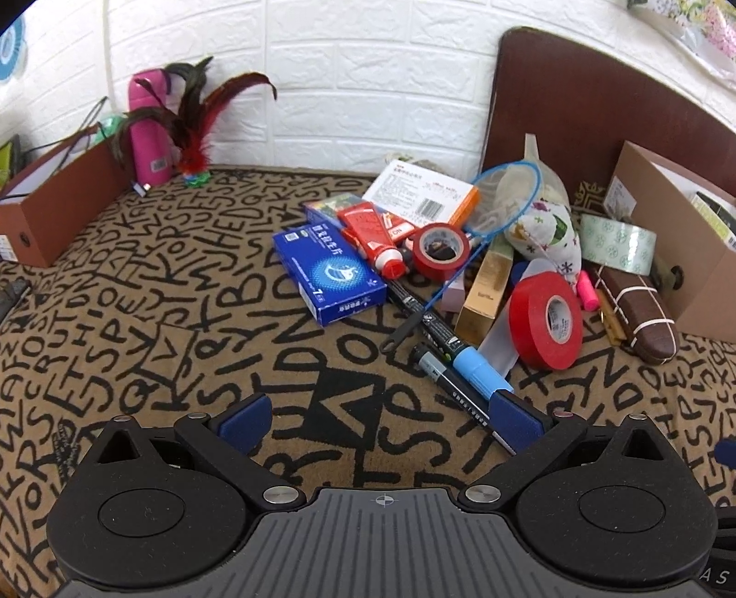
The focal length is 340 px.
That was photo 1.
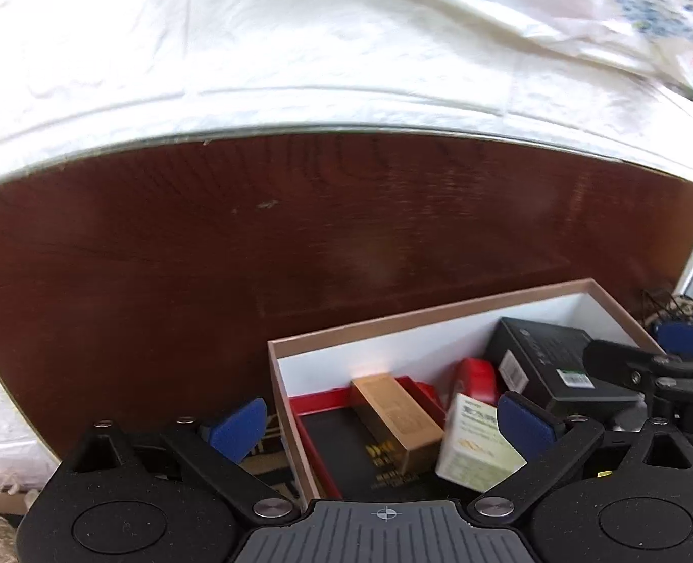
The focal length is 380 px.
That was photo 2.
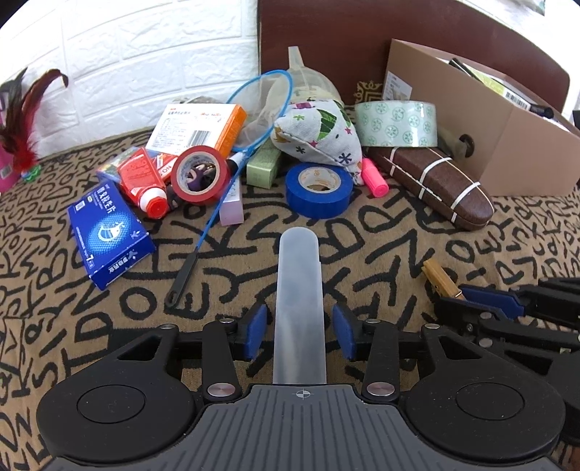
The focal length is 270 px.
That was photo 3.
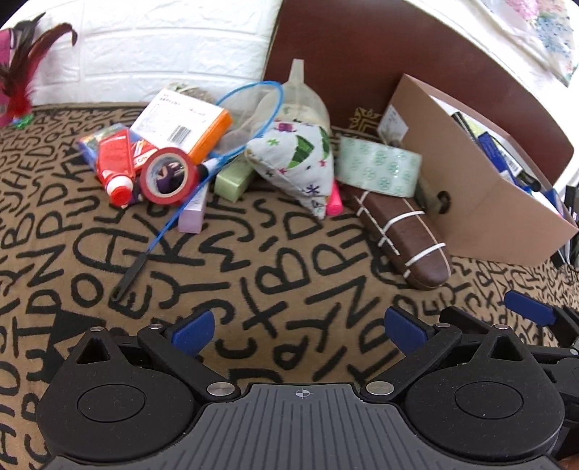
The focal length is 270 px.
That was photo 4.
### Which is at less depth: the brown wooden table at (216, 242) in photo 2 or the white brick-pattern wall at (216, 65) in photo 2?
white brick-pattern wall

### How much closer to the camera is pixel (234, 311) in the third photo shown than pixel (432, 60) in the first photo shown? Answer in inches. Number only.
8.1

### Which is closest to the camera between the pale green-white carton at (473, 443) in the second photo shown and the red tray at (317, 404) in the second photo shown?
pale green-white carton

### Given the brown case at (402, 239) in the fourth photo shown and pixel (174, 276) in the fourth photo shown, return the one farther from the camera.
brown case at (402, 239) in the fourth photo shown

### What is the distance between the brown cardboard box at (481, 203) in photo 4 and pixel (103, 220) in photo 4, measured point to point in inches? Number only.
13.5

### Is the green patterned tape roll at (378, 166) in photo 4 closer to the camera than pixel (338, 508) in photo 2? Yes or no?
No.

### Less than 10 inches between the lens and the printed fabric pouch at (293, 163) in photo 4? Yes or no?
Yes.

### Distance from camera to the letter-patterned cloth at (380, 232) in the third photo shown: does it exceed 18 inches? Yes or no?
No.

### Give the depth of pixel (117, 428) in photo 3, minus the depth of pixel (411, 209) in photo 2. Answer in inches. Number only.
-7.2

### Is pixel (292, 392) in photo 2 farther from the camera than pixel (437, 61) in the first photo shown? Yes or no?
No.

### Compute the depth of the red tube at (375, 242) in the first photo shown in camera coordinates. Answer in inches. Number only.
10.9

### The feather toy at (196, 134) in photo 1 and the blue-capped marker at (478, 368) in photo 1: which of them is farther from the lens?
feather toy

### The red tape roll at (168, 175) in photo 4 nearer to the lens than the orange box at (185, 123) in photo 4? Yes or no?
Yes.

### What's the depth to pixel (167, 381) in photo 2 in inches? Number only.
8.8

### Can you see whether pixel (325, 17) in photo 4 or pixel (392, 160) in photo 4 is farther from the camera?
pixel (325, 17) in photo 4

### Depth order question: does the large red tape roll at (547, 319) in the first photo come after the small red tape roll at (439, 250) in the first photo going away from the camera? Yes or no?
No.

